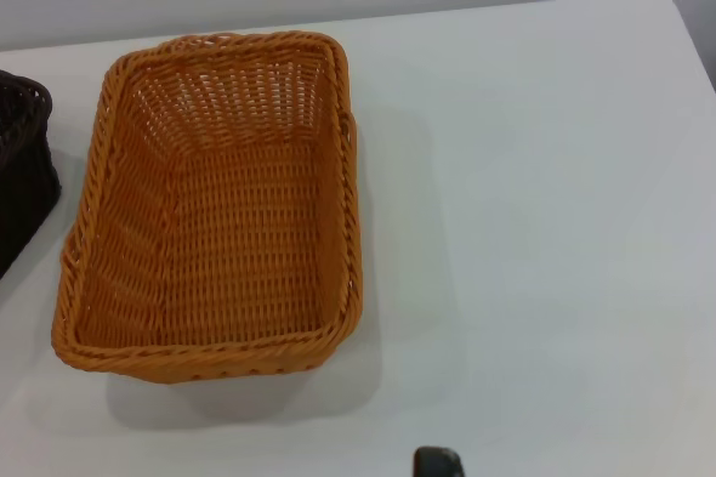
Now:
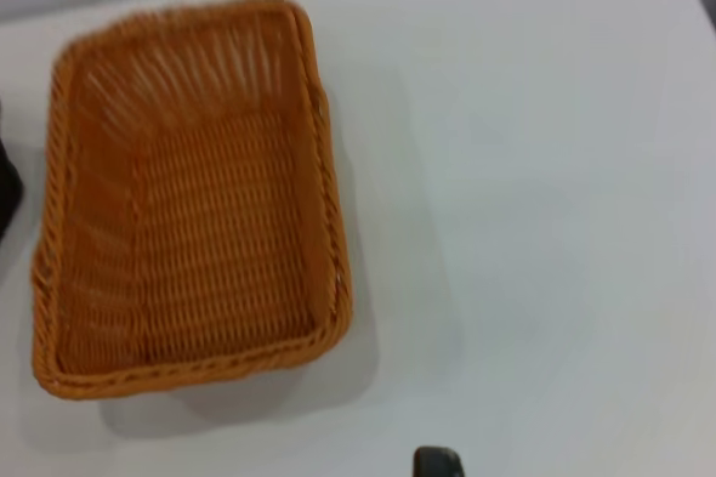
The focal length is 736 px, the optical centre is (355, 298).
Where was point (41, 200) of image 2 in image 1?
[76, 203]
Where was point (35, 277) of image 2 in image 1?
[65, 258]
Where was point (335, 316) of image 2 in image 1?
[344, 315]
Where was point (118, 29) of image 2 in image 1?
[168, 49]
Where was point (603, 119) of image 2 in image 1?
[614, 174]
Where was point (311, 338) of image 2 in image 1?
[319, 332]
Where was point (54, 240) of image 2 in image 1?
[87, 228]
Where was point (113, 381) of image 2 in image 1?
[127, 355]
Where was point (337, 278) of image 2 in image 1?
[350, 283]
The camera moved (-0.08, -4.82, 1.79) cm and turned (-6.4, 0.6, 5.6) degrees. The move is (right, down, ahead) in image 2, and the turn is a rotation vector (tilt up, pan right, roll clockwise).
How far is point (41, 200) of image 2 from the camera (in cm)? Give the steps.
Match in image 1: (76, 203)
Lens distortion: small
Corrected for the turn = (76, 203) rotated by (6.4, -0.6, -5.6) degrees = (50, 146)
Shift in y = 146 - 200 = -54 px
Pixels from centre = 146 - 298 = -152 px
Depth = (focal length * move down - pixels from centre * move ahead) / shift = (736 * (-4.82) - (-152) * 1.79) / (-54) = (-3547.52 - (-272.08)) / (-54) = -3275.44 / (-54) = 60.7 cm
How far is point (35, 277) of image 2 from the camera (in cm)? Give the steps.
Match in image 1: (65, 258)
Lens distortion: small
Corrected for the turn = (65, 258) rotated by (6.4, -0.6, -5.6) degrees = (46, 204)
Shift in y = 204 - 277 = -73 px
Pixels from centre = 204 - 298 = -94 px
Depth = (focal length * move down - pixels from centre * move ahead) / shift = (736 * (-4.82) - (-94) * 1.79) / (-73) = (-3547.52 - (-168.26)) / (-73) = -3379.26 / (-73) = 46.3 cm
